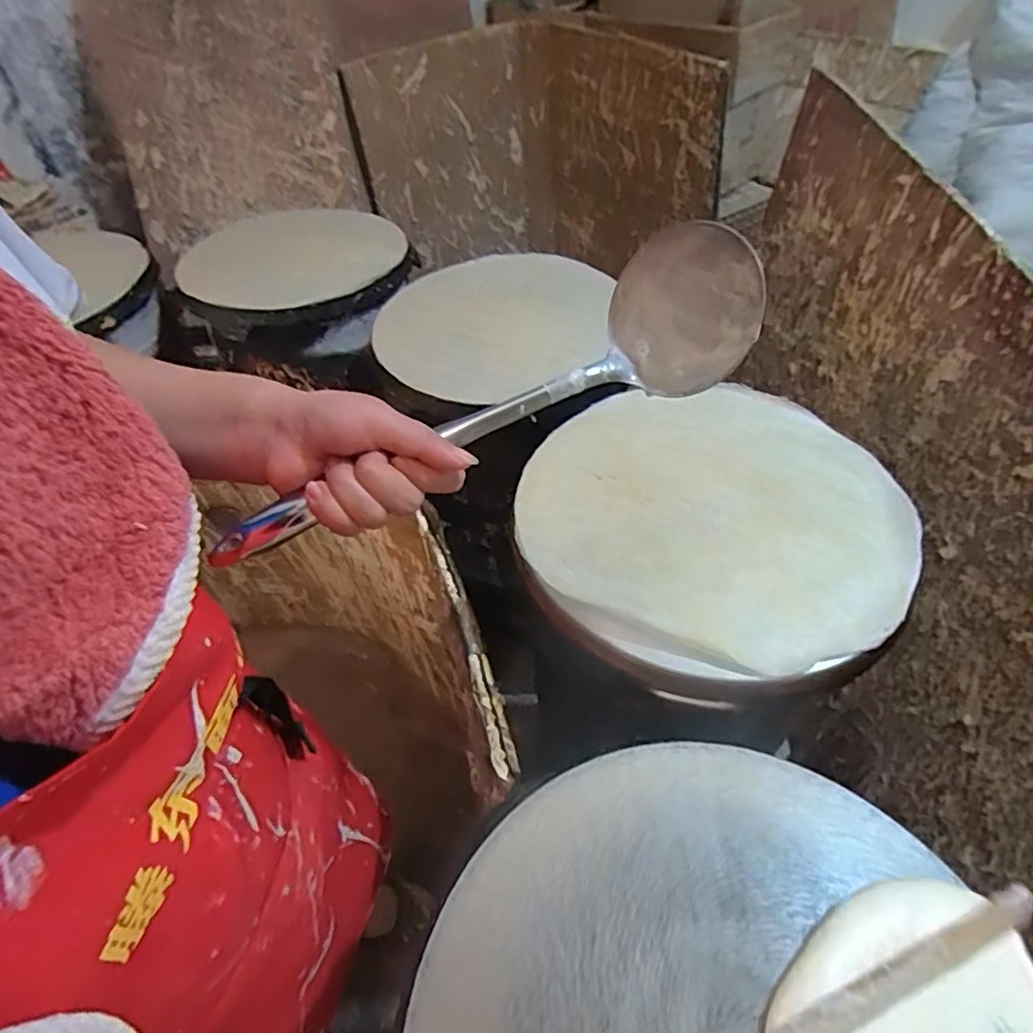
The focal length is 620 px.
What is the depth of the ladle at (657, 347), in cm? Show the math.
Edge pixels: (218, 565), (714, 221)
Physical span ≈ 34.2 cm
Span in the image = sqrt((714 - 218)^2 + (565 - 221)^2) = 604 px
Distance from the camera = focal length * physical span / span in the image = 620 * 34.2 / 604 = 35.1 cm
